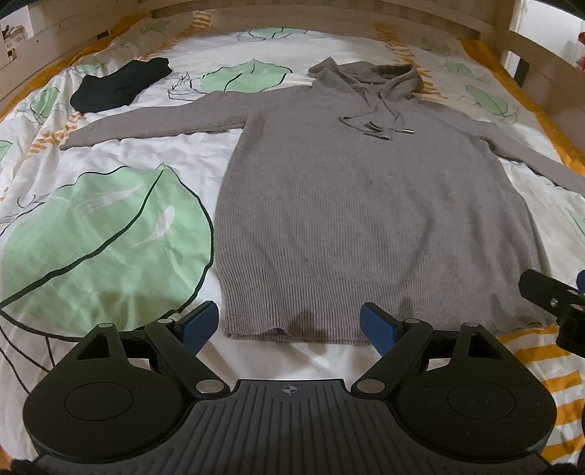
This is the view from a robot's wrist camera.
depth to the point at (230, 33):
80.2 centimeters
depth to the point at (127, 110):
46.2 centimeters
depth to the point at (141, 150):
35.6 centimeters
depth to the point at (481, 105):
47.5 centimeters
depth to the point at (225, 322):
20.0 centimeters
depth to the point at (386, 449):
4.0 centimeters
